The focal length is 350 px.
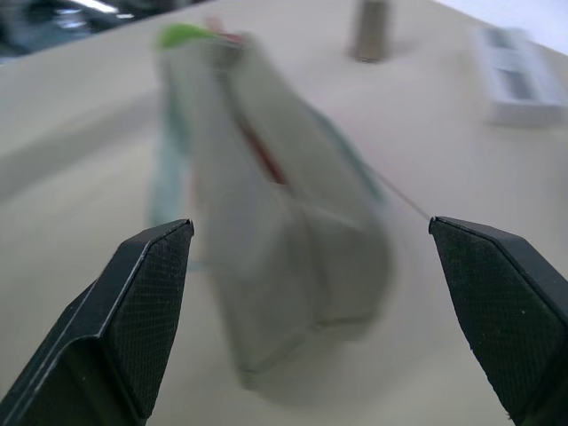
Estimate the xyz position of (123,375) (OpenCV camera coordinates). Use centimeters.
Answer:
(-2.8, 2.9, 6.2)

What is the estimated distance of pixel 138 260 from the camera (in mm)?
70

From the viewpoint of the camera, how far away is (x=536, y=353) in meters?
0.06

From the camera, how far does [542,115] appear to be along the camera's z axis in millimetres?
424

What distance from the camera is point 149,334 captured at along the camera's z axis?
0.07 m

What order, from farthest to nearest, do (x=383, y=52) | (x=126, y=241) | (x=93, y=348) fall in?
(x=383, y=52) > (x=126, y=241) > (x=93, y=348)

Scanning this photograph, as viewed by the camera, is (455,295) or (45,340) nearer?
(45,340)

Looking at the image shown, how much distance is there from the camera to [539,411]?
6.3 cm

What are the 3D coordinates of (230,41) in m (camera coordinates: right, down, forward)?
(-0.031, -0.107, 0.217)

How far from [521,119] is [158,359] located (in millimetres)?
493

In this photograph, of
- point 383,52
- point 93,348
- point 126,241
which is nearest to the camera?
point 93,348

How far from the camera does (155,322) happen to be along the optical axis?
0.242ft

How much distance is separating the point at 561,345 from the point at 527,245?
0.02 metres

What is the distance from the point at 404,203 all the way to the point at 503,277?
285 mm

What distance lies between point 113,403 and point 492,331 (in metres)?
0.08

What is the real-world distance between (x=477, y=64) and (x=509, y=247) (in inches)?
19.72

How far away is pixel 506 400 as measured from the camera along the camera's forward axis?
0.232 feet

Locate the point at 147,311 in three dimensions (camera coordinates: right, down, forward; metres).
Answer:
(-0.027, 0.020, 0.070)

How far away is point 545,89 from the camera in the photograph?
433 mm

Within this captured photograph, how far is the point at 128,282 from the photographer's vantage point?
0.213 feet

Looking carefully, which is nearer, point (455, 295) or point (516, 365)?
point (516, 365)
